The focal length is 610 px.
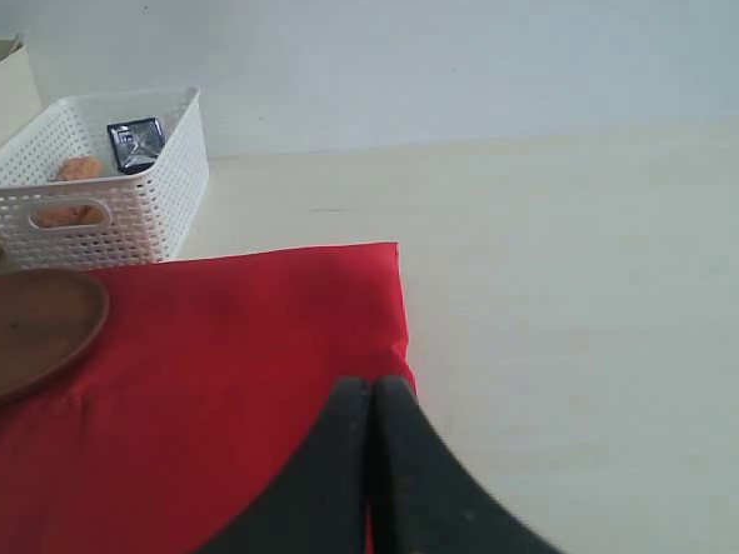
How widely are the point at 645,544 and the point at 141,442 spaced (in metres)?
0.259

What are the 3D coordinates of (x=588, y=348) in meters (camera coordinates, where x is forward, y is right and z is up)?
(0.395, 0.138, -0.045)

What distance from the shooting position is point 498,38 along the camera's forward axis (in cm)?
61.8

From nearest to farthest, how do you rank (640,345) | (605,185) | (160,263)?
(640,345)
(160,263)
(605,185)

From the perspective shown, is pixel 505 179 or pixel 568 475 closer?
pixel 568 475

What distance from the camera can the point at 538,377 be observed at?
378 millimetres

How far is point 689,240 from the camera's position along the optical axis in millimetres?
487

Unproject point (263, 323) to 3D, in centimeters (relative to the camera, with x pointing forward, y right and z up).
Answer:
(41.8, -7.2, -3.1)

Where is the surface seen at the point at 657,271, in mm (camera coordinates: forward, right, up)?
(456, 211, 4)

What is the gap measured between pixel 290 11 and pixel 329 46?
0.050 metres

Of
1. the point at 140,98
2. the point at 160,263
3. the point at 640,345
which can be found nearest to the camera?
the point at 640,345

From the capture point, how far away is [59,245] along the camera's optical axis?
1.582ft

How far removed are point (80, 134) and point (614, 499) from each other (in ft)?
1.935

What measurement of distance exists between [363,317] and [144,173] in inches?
7.72

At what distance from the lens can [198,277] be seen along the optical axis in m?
0.459

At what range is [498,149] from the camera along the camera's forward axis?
0.654 metres

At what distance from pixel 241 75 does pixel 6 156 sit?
9.30 inches

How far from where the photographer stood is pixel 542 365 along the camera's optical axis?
0.385 meters

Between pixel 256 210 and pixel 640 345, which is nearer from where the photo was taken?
pixel 640 345

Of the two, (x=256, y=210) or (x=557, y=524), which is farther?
(x=256, y=210)

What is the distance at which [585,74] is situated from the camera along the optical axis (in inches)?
25.24

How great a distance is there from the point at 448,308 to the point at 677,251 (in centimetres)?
18.8

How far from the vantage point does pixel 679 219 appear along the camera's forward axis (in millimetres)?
514
